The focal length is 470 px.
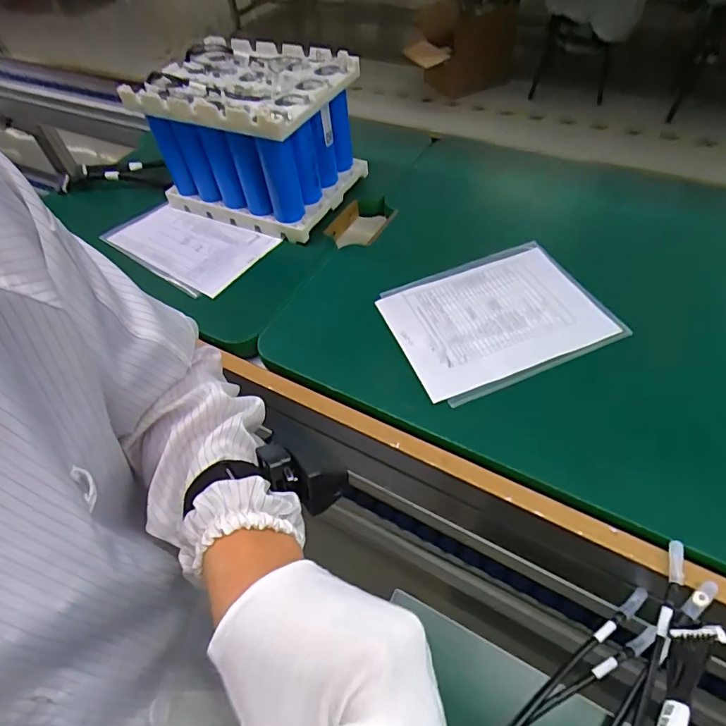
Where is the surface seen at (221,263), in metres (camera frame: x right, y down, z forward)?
(-0.179, -0.126, 0.592)

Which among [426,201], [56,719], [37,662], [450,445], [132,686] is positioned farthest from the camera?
[426,201]

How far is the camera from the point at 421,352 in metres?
0.47

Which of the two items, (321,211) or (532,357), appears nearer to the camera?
(532,357)

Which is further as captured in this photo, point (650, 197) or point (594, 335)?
point (650, 197)

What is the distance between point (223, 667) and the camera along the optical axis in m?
0.20

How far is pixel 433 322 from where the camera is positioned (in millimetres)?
493

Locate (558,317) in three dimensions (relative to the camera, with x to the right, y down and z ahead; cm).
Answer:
(20.4, -4.7, 48.7)

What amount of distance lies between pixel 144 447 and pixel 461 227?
0.70 metres

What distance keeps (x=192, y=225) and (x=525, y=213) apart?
1.741ft

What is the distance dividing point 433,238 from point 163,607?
78.2 cm

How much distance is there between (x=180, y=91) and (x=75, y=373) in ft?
1.43

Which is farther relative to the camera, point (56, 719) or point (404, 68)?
point (404, 68)

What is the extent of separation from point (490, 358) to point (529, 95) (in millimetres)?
1749

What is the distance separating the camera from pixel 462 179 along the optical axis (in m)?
0.77

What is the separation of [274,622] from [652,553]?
0.974 ft

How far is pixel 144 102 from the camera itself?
0.54 m

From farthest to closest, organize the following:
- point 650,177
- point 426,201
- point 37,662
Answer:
point 426,201, point 650,177, point 37,662

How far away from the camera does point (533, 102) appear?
5.911 feet

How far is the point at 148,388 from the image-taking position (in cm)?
31.5

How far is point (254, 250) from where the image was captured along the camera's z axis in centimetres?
59.7

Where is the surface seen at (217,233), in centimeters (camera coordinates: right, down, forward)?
(-19.4, -17.3, 62.4)

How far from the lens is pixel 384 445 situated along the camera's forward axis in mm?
431
